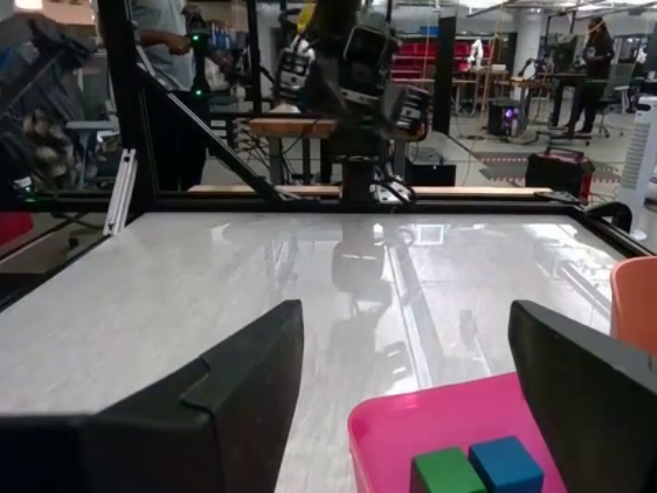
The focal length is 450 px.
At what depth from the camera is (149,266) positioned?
0.571 meters

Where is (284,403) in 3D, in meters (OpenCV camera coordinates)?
(-0.008, 0.030, 0.088)

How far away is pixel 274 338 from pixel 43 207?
2.851ft

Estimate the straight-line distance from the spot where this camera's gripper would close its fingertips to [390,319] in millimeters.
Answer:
339

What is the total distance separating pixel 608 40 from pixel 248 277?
4467 mm

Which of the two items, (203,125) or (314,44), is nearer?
(314,44)

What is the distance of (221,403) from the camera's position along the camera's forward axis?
6.3 centimetres

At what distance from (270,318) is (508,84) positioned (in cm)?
454.4

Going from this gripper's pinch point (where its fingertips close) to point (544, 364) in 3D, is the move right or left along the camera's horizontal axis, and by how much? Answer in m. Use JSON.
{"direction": "right", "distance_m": 0.024}

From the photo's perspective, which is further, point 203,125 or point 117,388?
point 203,125

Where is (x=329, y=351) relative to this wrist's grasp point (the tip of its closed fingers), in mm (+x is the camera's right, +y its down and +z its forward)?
(-18, 71, 287)

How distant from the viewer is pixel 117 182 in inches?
29.15

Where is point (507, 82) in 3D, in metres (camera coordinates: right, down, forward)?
(1.629, -1.491, 4.032)

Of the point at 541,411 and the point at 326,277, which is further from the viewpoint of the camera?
the point at 326,277

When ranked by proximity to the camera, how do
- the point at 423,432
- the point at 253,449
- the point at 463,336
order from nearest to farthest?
the point at 253,449 → the point at 423,432 → the point at 463,336

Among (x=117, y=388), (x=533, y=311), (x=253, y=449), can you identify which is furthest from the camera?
(x=117, y=388)

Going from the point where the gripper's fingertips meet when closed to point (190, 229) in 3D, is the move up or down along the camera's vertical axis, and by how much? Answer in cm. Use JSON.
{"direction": "up", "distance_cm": 4.4}

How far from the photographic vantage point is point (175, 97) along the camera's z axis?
2.440 feet

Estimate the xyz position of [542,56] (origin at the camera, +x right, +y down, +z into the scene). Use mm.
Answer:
(1945, -1722, 3984)

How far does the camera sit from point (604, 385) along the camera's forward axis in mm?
70

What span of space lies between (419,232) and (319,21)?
30.3cm

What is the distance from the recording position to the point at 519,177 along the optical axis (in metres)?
2.964

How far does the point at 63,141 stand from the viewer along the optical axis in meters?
2.379

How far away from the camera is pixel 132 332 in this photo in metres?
0.437

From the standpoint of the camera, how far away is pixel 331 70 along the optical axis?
48.7 centimetres

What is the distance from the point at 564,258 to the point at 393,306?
0.827ft

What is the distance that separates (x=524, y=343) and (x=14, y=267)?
3.209 meters
